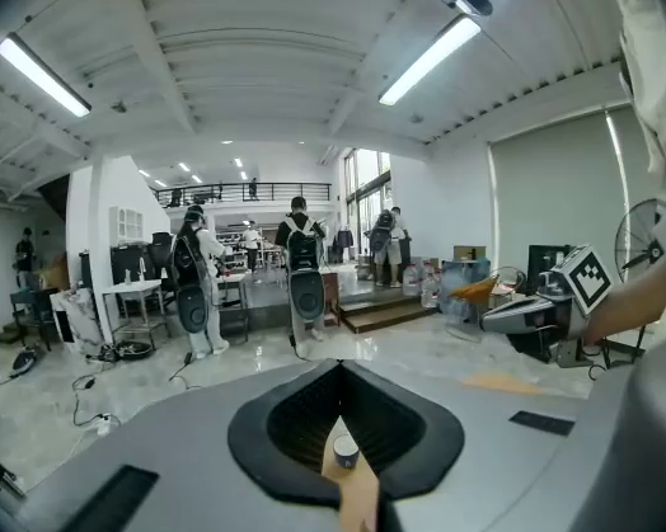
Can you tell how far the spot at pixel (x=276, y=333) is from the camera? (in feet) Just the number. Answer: 8.4
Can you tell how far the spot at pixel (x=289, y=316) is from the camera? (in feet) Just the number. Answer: 9.3
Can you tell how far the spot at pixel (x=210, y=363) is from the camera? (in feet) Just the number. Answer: 5.8
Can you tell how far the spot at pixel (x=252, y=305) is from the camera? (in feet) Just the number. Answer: 9.1
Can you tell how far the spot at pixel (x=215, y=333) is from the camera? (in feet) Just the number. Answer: 6.5
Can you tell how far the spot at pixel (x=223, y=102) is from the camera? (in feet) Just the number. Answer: 5.8
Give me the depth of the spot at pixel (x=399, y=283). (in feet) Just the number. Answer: 12.5
